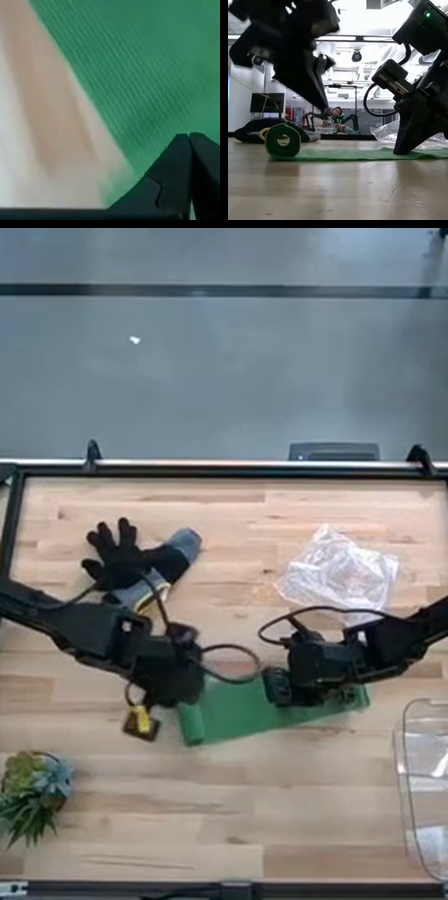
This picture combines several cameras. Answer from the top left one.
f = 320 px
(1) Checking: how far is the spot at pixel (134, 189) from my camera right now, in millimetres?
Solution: ~67mm
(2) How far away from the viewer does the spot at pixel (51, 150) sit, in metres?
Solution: ~0.181m
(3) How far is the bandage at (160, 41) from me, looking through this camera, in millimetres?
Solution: ~171mm
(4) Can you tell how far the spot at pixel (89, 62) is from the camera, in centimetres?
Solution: ~17.9cm
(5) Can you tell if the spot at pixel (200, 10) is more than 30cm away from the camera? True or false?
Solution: False
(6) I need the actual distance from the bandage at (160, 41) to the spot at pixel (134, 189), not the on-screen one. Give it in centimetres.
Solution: ~11.9cm
